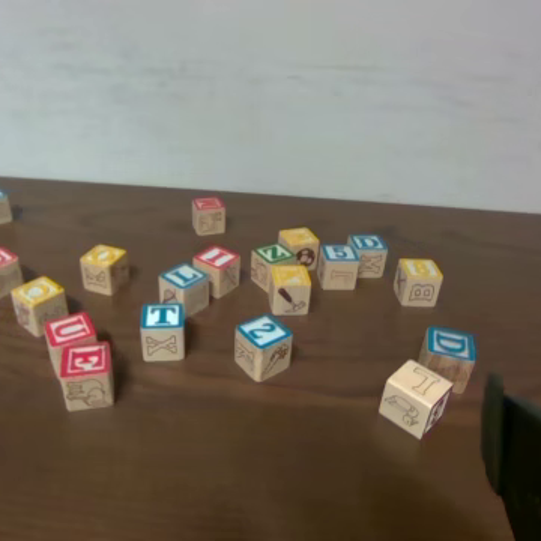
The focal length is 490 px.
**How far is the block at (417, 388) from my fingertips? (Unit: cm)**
Estimated at 23.6cm.

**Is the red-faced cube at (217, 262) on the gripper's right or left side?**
I'm going with left.

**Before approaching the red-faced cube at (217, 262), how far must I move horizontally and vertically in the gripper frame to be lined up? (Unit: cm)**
You'd move 1.7cm left and 9.6cm down.

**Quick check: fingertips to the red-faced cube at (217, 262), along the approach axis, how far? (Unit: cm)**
I'd say 30.8cm.

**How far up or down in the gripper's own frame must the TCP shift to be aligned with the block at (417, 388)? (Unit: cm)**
Go 12.0cm down.

